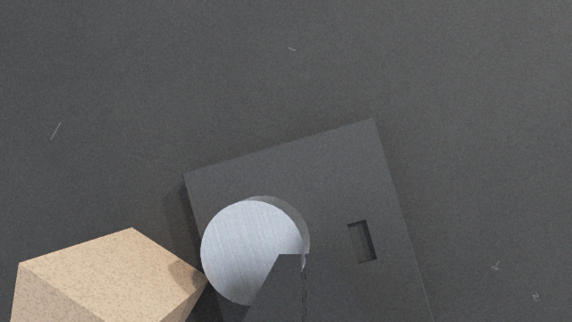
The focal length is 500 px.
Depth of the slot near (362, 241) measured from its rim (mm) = 3
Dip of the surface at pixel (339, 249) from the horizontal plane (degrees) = 0
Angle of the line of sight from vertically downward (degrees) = 8
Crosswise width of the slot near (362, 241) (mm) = 7
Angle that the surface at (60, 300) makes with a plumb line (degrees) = 61
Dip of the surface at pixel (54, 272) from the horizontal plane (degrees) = 90
